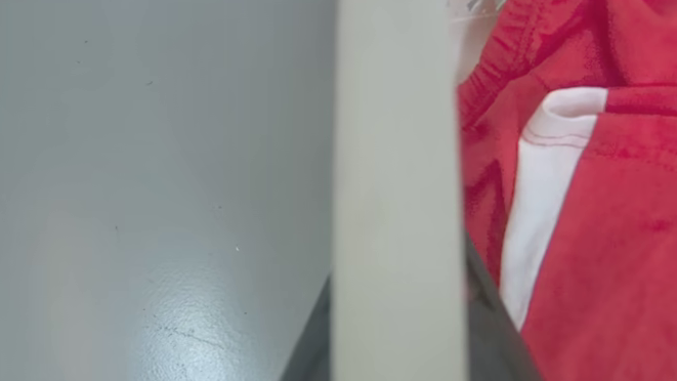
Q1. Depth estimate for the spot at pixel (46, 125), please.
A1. 183 millimeters.

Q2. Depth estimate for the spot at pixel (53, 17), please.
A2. 181 millimeters.

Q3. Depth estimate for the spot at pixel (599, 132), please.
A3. 127 millimeters.

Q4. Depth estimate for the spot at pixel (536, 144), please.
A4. 135 millimeters.

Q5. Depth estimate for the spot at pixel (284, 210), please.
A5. 190 millimeters.

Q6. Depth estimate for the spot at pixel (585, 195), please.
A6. 132 millimeters.

